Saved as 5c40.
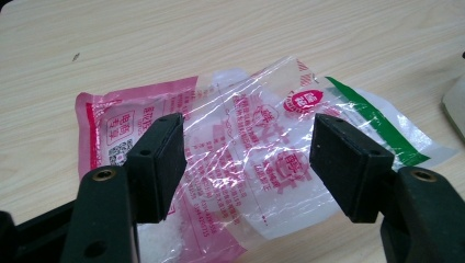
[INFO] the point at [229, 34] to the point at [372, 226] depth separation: 13.7cm.
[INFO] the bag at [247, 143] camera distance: 16.5cm.
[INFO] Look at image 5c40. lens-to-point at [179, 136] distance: 9.9cm.
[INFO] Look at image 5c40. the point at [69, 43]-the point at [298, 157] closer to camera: The point at [298, 157].
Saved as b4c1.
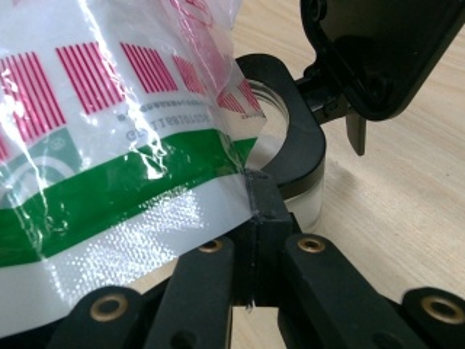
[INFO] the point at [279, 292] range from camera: 7.7cm.
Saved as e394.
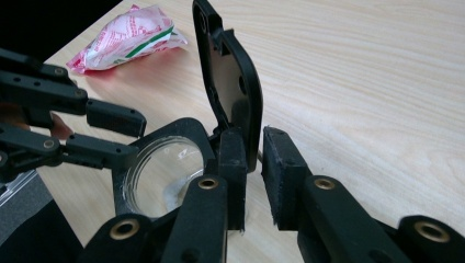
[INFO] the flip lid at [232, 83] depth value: 10.7cm.
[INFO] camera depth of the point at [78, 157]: 14.4cm.
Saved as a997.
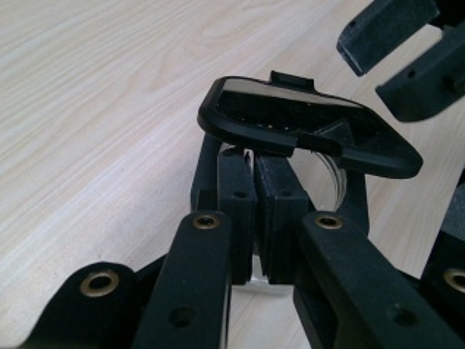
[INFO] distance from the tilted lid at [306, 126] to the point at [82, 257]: 15.0cm.
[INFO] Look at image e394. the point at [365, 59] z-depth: 26.7cm.
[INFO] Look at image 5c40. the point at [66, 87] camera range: 25.5cm.
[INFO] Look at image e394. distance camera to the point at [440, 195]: 18.4cm.
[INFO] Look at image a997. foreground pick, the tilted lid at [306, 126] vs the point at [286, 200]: The point at [286, 200].
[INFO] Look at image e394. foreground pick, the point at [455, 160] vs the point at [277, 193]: The point at [277, 193].
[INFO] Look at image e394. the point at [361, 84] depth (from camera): 25.2cm.
